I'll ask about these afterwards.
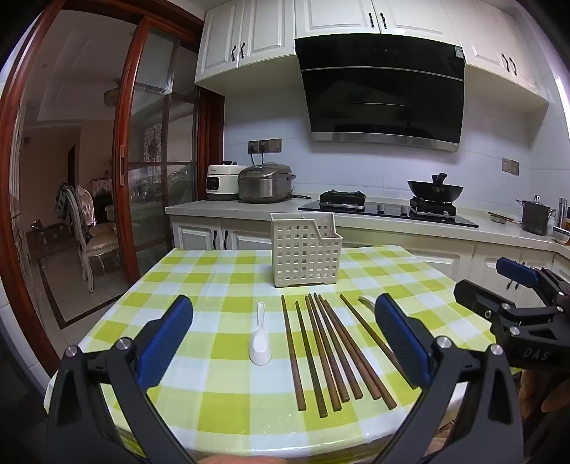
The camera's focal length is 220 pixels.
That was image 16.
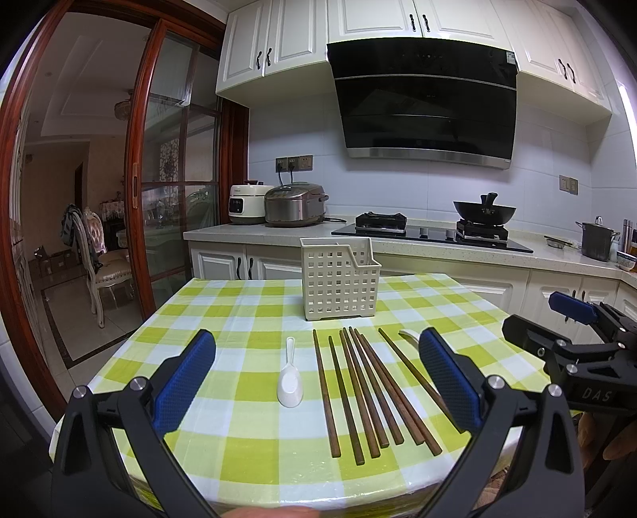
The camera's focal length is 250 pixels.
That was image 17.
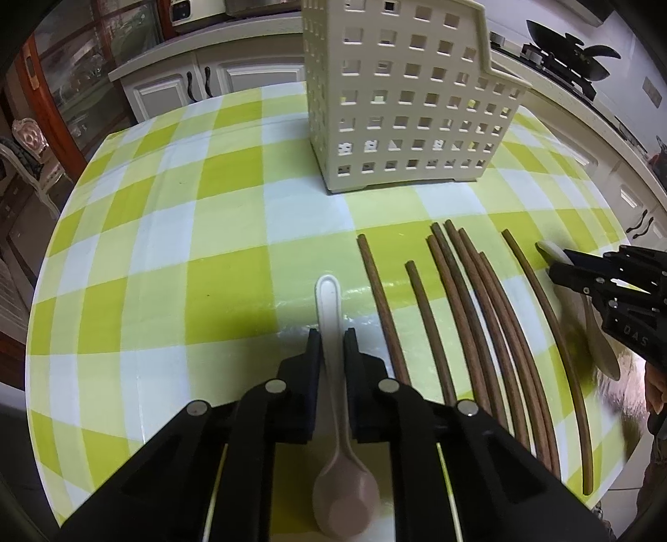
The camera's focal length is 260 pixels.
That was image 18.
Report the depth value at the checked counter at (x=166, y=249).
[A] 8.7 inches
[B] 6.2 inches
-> [B]
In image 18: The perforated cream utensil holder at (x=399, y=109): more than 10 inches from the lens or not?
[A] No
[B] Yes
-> [A]
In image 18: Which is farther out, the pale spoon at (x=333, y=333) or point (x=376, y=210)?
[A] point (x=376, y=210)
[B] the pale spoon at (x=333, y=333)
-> [A]
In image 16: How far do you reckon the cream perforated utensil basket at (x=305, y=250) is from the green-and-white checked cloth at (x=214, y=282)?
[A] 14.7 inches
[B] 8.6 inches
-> [B]
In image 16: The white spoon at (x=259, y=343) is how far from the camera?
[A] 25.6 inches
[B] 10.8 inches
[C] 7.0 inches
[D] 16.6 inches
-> [B]
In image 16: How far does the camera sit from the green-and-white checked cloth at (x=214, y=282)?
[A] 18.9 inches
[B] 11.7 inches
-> [A]
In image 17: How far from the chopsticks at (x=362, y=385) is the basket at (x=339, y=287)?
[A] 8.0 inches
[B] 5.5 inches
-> [A]
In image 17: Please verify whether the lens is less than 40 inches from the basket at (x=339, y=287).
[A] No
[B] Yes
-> [B]
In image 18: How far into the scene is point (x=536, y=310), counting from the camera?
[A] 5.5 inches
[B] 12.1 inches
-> [A]
